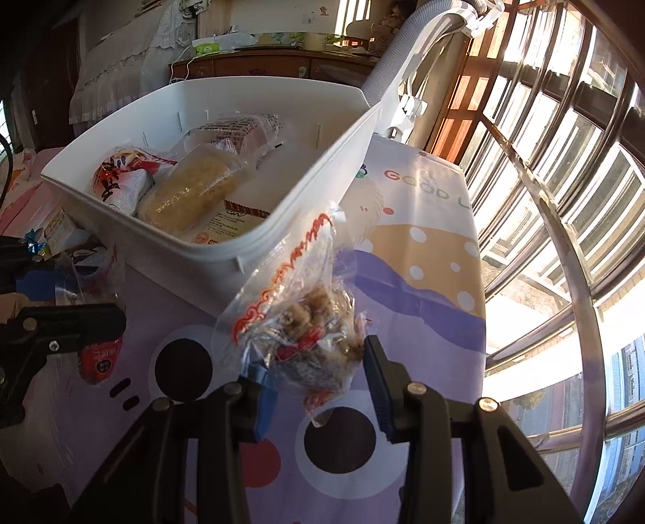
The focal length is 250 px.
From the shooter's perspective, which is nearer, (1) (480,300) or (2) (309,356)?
(2) (309,356)

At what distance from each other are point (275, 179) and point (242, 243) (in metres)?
0.186

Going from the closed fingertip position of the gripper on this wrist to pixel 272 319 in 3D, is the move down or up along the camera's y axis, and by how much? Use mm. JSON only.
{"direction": "up", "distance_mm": 22}

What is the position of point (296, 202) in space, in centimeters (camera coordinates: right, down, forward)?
(-1.0, -2.8, 8.8)

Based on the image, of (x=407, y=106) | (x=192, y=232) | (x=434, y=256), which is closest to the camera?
(x=192, y=232)

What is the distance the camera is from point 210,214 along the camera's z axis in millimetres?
175

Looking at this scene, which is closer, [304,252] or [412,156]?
[304,252]

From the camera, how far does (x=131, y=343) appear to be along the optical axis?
126mm

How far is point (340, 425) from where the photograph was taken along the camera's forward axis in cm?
12.0

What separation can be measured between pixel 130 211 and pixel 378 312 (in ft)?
0.708

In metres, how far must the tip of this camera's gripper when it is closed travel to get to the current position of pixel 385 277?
0.077

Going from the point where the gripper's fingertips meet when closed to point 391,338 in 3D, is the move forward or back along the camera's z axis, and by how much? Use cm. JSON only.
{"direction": "forward", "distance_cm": 2.4}

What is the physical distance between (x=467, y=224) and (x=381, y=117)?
1.081 feet

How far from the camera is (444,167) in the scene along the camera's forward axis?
0.302m

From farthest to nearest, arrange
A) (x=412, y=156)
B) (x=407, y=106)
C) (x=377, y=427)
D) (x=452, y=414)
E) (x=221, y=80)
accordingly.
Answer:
(x=407, y=106) → (x=412, y=156) → (x=221, y=80) → (x=377, y=427) → (x=452, y=414)

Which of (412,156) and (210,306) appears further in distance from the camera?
(412,156)

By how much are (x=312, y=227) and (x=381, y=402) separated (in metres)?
0.069

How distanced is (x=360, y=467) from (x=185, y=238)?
19.5cm

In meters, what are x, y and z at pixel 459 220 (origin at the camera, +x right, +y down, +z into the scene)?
(0.147, -0.062, 0.233)

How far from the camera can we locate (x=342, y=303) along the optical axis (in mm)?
91

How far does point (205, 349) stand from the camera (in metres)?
0.135

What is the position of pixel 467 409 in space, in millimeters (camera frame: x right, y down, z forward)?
(50, 46, 67)

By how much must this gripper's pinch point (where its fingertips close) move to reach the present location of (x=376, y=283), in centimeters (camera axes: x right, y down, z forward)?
(3.7, -3.3, 4.6)

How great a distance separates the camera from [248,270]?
83 mm

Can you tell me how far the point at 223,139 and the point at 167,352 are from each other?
7.34 inches

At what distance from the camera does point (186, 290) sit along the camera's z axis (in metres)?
0.117

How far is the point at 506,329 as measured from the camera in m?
0.922
